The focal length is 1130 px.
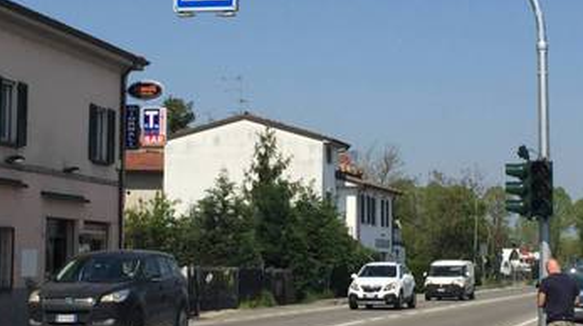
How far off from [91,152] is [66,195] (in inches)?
95.2

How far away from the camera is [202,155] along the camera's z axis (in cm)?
6774

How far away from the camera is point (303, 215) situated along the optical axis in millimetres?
52333

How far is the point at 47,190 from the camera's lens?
29.3 meters

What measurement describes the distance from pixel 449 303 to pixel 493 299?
7.50 meters

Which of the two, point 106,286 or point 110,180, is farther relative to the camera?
point 110,180

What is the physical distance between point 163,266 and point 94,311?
9.80ft

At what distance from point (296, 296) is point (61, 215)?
75.8 feet

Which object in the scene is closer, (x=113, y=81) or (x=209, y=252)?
(x=113, y=81)

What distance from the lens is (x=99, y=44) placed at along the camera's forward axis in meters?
31.8

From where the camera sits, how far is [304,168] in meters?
67.3

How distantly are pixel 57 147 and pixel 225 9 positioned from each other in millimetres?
16322

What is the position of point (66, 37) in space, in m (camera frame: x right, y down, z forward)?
(-5.99, -3.33, 30.08)

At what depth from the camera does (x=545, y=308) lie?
1488 centimetres

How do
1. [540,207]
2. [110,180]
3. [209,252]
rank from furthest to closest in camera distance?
[209,252], [110,180], [540,207]

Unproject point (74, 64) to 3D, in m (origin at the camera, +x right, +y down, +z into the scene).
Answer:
(-5.99, -2.71, 31.22)

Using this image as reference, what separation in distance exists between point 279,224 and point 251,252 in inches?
149

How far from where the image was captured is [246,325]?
3109 cm

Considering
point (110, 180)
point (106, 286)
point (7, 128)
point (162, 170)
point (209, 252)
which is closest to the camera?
point (106, 286)

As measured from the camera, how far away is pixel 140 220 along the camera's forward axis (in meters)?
48.8

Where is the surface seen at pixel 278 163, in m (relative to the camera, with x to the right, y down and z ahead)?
(-0.63, 0.04, 52.95)

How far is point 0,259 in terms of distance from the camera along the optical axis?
89.2 feet

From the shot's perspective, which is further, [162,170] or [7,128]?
[162,170]
